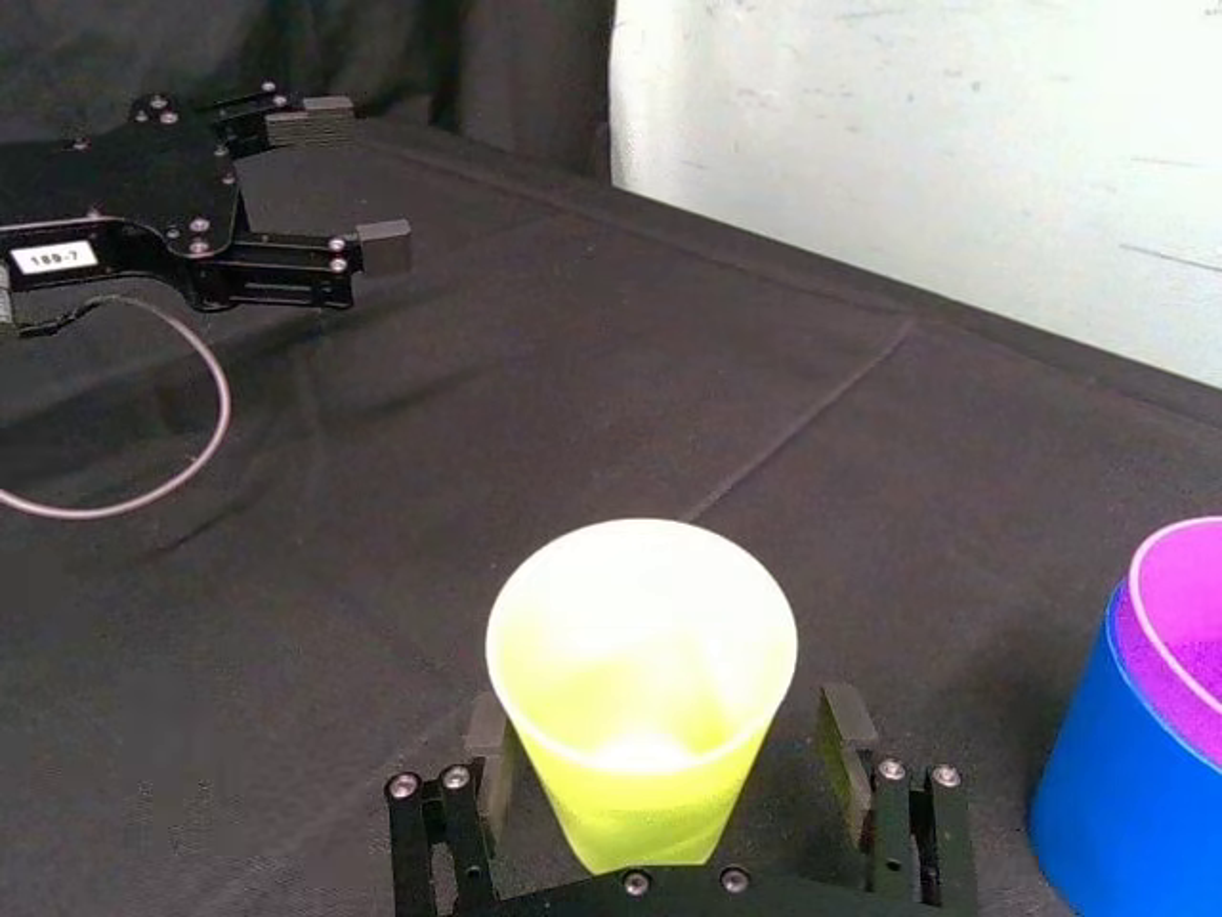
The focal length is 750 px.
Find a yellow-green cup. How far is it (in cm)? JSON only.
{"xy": [642, 648], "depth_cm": 19.5}
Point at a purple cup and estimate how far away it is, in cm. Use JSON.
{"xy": [1169, 610], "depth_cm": 17.5}
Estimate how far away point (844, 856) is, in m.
0.20
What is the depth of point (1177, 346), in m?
0.59
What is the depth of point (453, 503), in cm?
30.9
